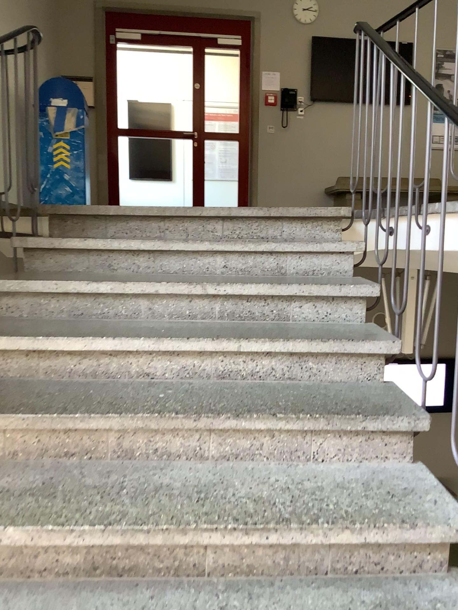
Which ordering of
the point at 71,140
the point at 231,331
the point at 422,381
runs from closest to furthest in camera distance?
the point at 422,381 < the point at 231,331 < the point at 71,140

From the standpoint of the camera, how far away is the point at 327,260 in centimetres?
238

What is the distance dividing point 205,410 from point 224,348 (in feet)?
1.00

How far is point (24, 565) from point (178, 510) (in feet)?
1.33

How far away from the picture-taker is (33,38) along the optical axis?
9.22 feet

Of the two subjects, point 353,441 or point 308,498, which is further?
point 353,441

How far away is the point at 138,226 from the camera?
103 inches

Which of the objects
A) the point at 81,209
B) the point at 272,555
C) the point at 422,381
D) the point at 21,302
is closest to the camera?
the point at 272,555

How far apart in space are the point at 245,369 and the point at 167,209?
115 centimetres

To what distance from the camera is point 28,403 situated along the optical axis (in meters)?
1.58

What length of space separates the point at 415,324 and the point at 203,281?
0.95 metres

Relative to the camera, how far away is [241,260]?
2.40 m

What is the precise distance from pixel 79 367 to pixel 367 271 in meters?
1.29

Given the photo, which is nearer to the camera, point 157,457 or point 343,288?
point 157,457

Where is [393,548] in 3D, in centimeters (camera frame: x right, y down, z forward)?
(41, 62, 127)

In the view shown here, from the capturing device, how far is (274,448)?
5.01 ft

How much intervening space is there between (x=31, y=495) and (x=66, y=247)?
4.62 ft

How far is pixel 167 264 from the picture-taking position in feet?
7.77

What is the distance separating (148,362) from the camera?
6.13 ft

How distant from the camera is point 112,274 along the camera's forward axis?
2305mm

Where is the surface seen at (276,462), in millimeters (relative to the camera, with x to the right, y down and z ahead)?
(146, 492, 1521)

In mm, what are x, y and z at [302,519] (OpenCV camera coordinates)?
(183, 541, 1241)
